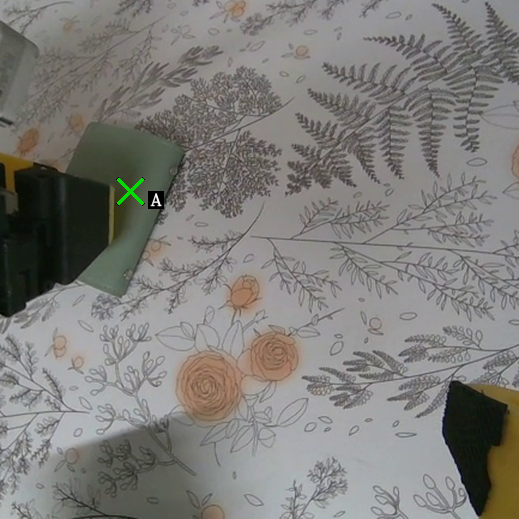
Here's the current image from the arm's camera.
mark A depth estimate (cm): 30.2
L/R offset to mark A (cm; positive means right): -5.2
